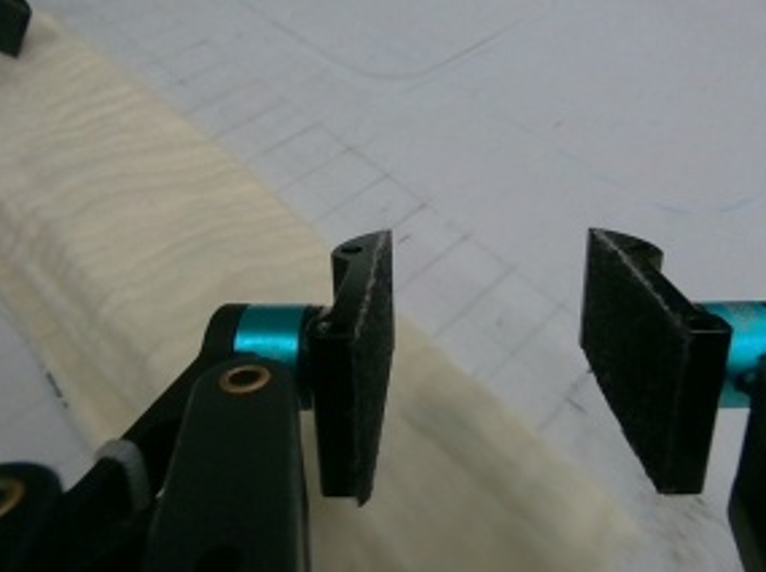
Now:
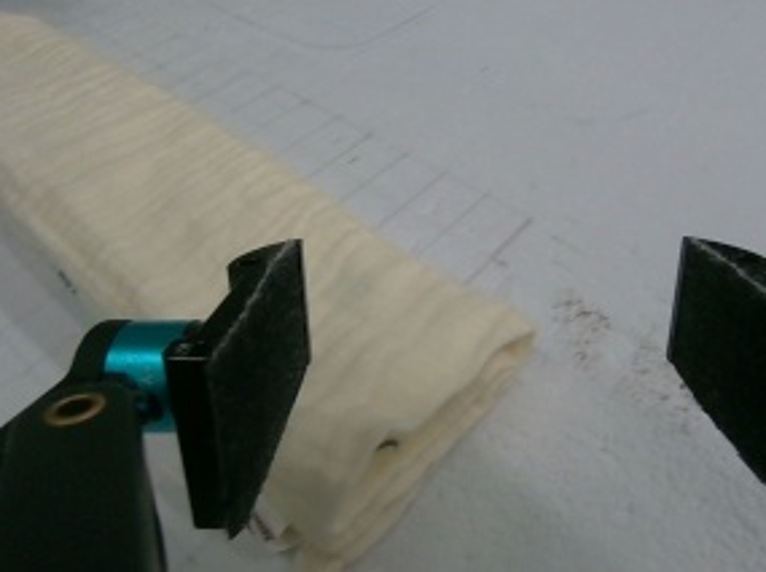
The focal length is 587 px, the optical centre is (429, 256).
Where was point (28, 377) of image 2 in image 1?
hidden
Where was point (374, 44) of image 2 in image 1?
[431, 77]
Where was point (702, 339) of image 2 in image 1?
on the gripper
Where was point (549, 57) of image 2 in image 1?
[631, 117]
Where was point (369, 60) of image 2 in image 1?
[425, 99]
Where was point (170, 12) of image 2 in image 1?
[198, 8]
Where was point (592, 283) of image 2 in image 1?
hidden
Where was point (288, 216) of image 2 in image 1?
hidden
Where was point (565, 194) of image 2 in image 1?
hidden
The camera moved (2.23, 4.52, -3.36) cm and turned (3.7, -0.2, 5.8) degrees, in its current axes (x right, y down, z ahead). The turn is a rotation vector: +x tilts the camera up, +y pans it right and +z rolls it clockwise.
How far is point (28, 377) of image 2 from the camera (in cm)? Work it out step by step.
Same point in image 1: hidden, so can't triangulate
Depth by eye ≈ 16.5 cm
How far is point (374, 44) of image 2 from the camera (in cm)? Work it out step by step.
Same point in image 1: (431, 77)
Lens distortion: small
Without the rotation = (431, 77) rotated by (-3.7, 0.2, -5.8) degrees = (417, 118)
Shift in y = 118 − 44 = 74 px
Pixels from centre = 118 − 256 = -138 px
Depth = (focal length × move down − pixels from centre × move ahead) / shift = (587 × 4.52 − (-138) × (-3.36)) / 74 = (2653.24 − 463.68) / 74 = 2189.56 / 74 = 29.6 cm
